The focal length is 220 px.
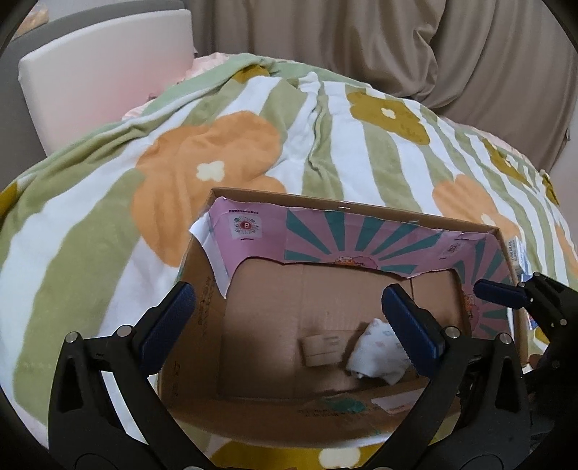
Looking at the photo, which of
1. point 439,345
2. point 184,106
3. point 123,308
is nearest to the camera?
point 439,345

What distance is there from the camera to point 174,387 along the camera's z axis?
0.096 meters

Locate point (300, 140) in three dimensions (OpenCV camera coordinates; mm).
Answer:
(20, -150, 398)

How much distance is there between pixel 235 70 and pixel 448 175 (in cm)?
52.7

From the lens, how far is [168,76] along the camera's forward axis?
1.758 feet

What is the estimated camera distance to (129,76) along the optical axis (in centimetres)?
38.4

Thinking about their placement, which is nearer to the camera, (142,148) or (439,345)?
(439,345)

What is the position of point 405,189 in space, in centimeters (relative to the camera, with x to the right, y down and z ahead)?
(20.6, -5.5, 35.5)

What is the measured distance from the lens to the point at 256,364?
0.176 metres

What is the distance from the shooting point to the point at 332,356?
18.6 centimetres

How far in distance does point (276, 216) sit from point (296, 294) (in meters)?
0.091

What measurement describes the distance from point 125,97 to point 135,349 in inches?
25.23

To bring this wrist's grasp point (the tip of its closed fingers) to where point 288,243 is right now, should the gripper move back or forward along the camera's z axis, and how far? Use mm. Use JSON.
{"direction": "forward", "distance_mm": 82}

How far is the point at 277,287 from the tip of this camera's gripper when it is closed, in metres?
0.103

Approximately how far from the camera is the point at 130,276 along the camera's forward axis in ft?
0.545

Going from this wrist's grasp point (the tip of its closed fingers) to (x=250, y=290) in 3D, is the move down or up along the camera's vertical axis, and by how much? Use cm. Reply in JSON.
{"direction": "down", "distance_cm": 3.8}

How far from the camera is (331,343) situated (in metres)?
0.194

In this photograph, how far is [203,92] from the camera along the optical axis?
35.7cm

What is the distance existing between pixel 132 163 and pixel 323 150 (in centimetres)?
33.4

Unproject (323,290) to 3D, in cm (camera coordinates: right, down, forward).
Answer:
(3.6, 7.5, 22.9)

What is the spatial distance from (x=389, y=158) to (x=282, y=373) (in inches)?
15.81

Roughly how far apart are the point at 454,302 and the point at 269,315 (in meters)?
0.239

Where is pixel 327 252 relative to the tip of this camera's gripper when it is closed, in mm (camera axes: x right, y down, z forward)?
(38, -3, 91)

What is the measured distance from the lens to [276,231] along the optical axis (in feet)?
0.660

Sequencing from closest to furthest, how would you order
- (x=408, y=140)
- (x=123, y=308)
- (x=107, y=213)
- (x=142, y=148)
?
(x=123, y=308)
(x=107, y=213)
(x=142, y=148)
(x=408, y=140)

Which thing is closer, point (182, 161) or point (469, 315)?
point (469, 315)

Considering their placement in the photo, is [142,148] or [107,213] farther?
[142,148]
